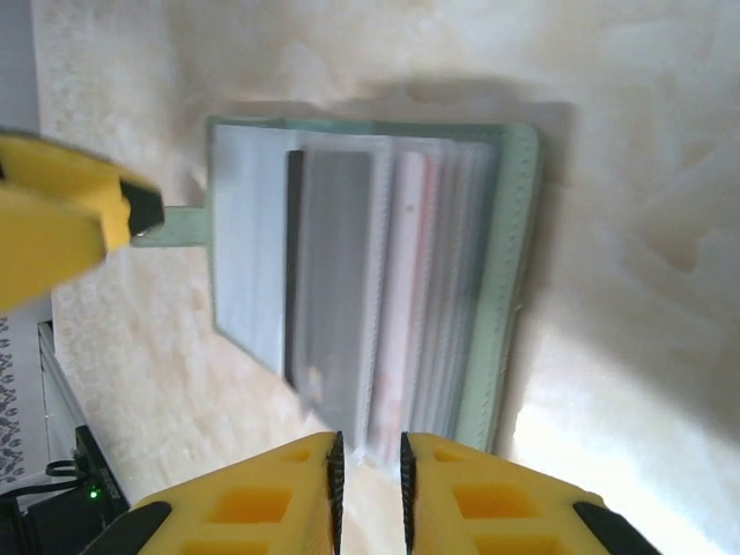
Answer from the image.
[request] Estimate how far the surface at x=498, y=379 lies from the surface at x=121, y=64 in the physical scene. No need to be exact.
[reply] Approx. 12 inches.
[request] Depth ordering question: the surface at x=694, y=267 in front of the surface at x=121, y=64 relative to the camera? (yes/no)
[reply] Yes.
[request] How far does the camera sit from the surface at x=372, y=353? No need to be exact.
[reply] Approx. 5 inches.
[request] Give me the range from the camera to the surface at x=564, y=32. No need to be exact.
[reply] Approx. 4 inches.
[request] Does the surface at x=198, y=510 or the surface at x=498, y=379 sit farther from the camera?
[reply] The surface at x=498, y=379.
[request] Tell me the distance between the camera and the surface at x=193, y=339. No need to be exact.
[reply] Approx. 10 inches.
